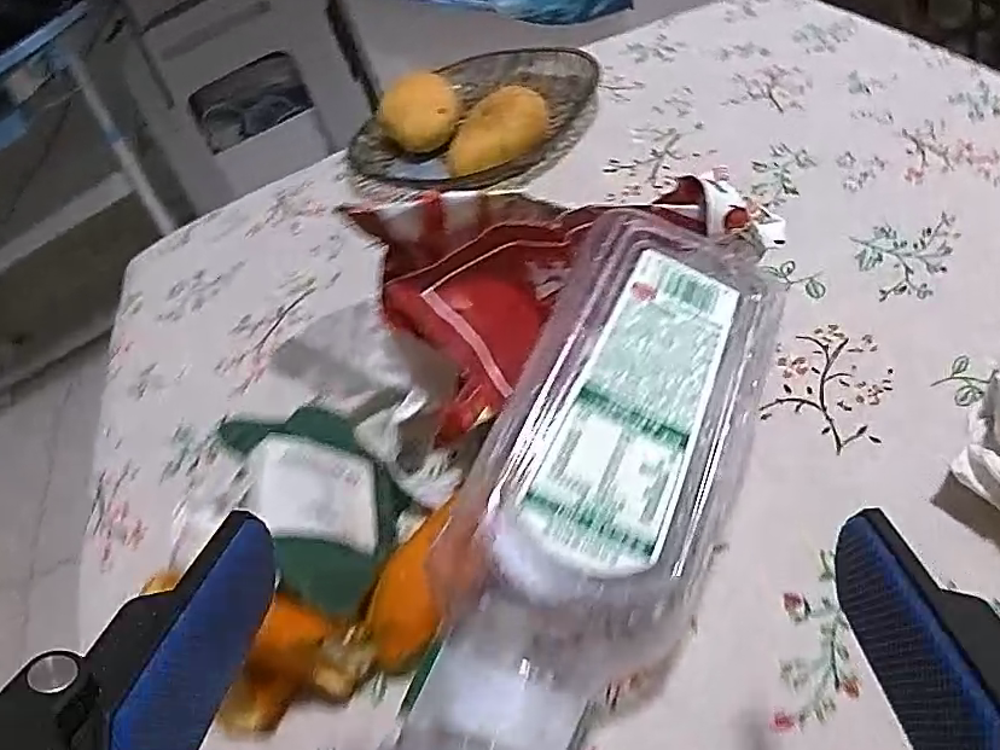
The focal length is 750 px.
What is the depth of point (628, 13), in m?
1.27
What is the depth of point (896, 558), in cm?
9.3
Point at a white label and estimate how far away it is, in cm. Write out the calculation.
Location: (605, 487)
Opposite edges: (571, 391), (695, 439)
Apparent size = sqrt((695 - 571)^2 + (439 - 391)^2) = 133 px
Actual size: about 2.9 cm
Depth = focal length * actual size / apparent size = 750 * 2.9 / 133 = 16.4 cm
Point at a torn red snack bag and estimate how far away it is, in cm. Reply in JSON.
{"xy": [478, 268], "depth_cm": 22.9}
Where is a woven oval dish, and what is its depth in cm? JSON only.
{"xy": [565, 77], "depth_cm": 41.4}
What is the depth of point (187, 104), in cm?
108.8
